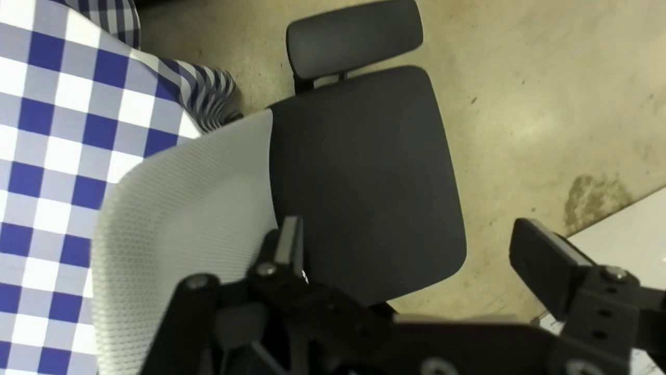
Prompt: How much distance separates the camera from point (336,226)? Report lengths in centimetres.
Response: Around 84.3 centimetres.

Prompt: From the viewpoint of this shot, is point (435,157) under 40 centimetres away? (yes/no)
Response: no

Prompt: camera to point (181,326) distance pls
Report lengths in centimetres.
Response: That's 9.1 centimetres.

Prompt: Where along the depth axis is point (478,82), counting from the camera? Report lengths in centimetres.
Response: Around 148.4 centimetres.

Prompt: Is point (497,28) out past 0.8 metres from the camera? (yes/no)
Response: yes

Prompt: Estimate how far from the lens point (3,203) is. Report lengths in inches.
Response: Roughly 20.6 inches from the viewpoint.

